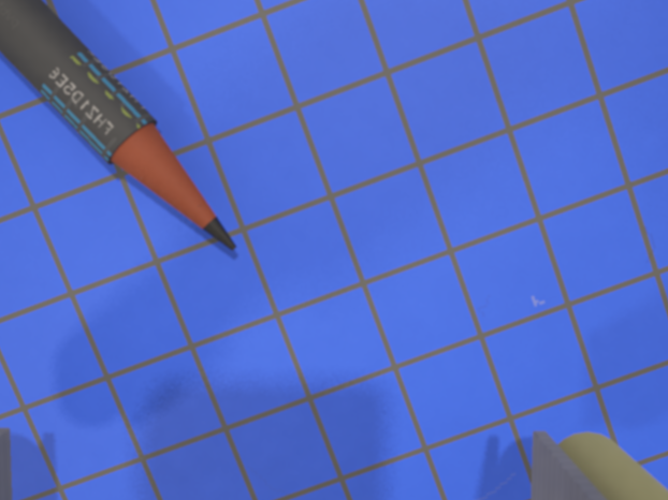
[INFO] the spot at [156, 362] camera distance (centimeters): 12.8
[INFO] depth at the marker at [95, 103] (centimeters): 11.1
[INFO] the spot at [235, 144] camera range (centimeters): 12.3
